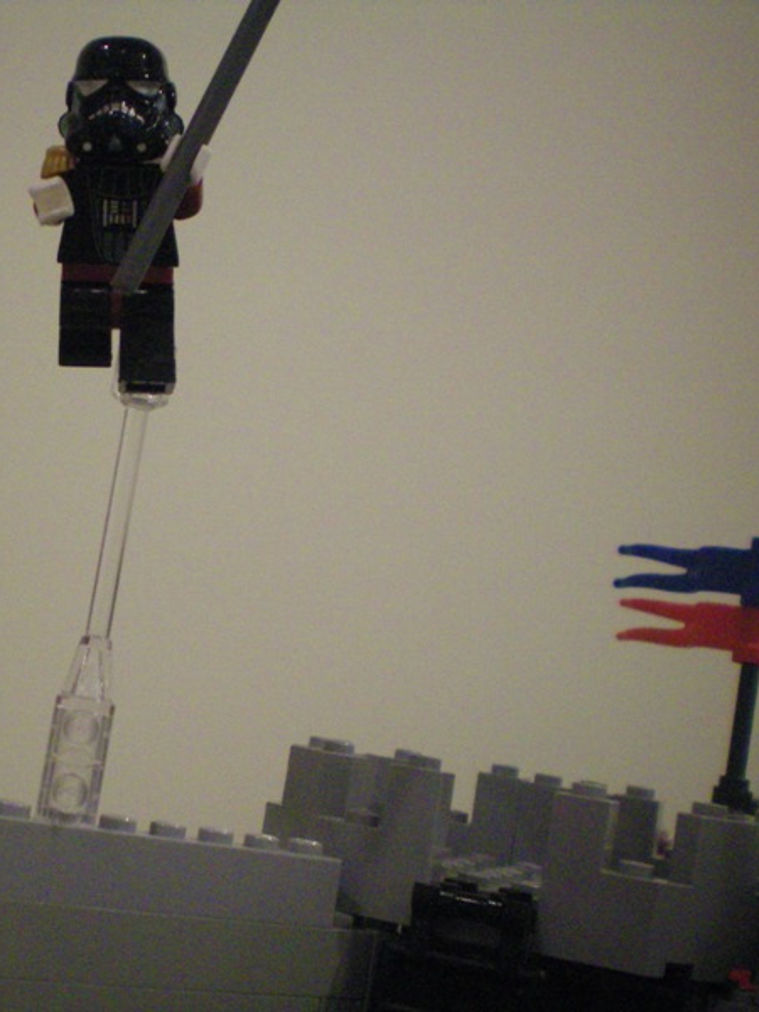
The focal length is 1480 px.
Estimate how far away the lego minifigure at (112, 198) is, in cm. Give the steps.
Opposite edges: (133, 37), (124, 396)
Real size ≈ 4.6 cm
Size in the image = √((133 - 124)² + (396 - 37)²) = 359 px
Distance from the camera = focal length · real size / size in the image = 1480 · 4.6 / 359 = 19.0 cm
